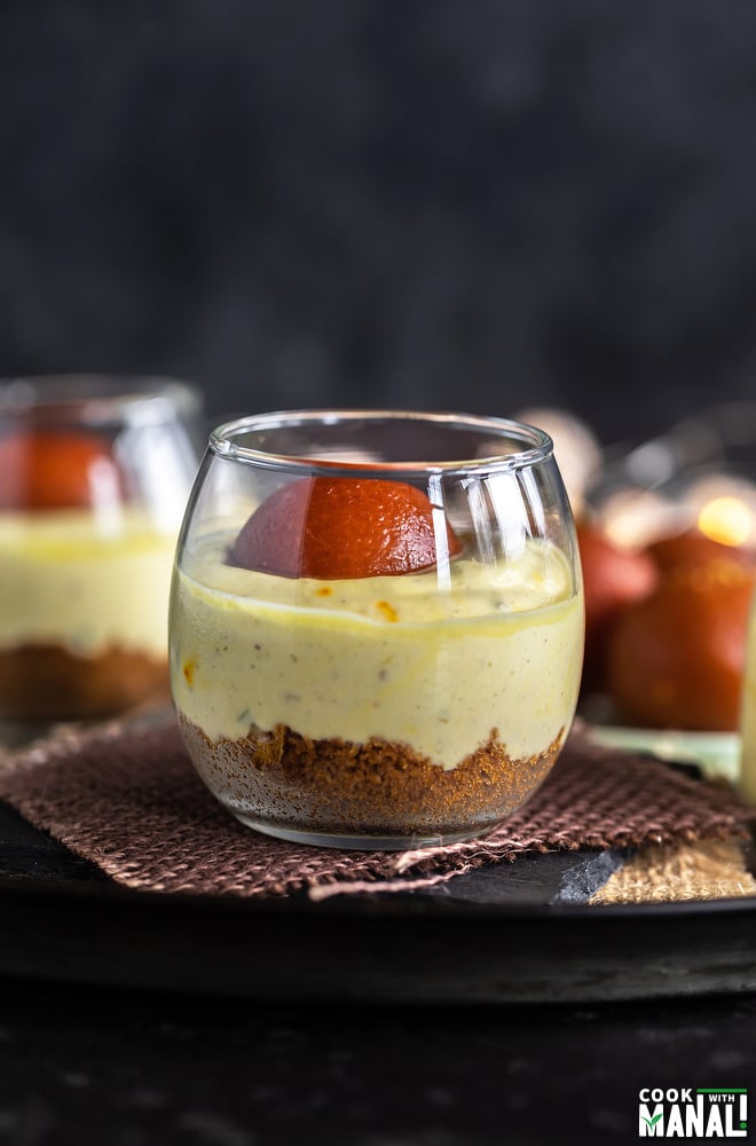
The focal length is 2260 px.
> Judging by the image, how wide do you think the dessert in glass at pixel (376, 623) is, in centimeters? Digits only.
7.0
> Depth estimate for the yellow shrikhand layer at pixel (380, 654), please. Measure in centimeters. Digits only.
37.7
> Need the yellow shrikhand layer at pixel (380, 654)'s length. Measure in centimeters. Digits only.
6.9
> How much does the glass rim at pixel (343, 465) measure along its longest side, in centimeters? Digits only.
6.2
